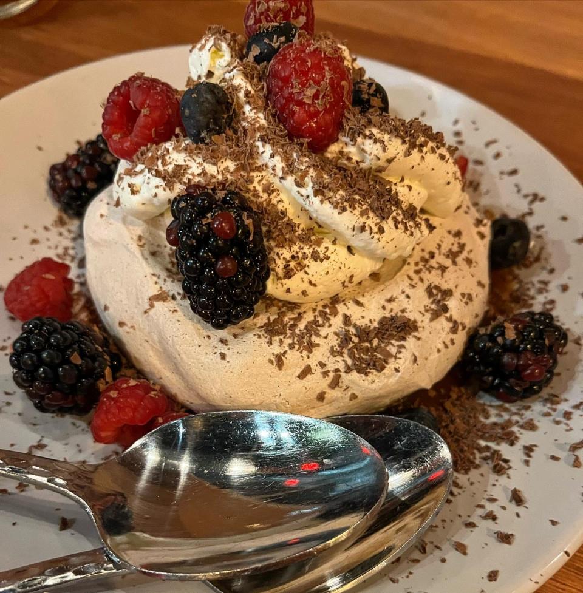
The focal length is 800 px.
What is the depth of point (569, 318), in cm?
20.1
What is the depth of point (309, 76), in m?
0.166
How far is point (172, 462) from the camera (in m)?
0.168
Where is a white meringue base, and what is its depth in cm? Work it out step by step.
Pixel: (248, 346)
Endpoints: (99, 312), (473, 328)
Size in pixels = sqrt((473 - 99)^2 + (328 - 312)^2) = 374 px
True size ≈ 8.9 cm
Distance from the camera = focal length * true size / size in pixels = 800 * 8.9 / 374 = 19.0 cm
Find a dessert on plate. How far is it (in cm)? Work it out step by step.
Pixel: (318, 242)
Endpoints: (84, 227), (485, 275)
Size in pixels = sqrt((485 - 84)^2 + (275 - 227)^2) = 404 px
True size ≈ 9.2 cm
Distance from the camera = focal length * true size / size in pixels = 800 * 9.2 / 404 = 18.2 cm
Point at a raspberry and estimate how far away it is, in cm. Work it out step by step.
Pixel: (310, 91)
Endpoints: (300, 42), (322, 150)
Size in pixels = sqrt((322 - 300)^2 + (150 - 42)^2) = 110 px
True size ≈ 2.3 cm
Distance from the camera = focal length * true size / size in pixels = 800 * 2.3 / 110 = 16.7 cm
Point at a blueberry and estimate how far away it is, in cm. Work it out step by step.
Pixel: (205, 111)
Endpoints: (200, 143), (210, 82)
Size in pixels = sqrt((210 - 200)^2 + (143 - 82)^2) = 62 px
True size ≈ 1.3 cm
Distance from the camera = focal length * true size / size in pixels = 800 * 1.3 / 62 = 16.8 cm
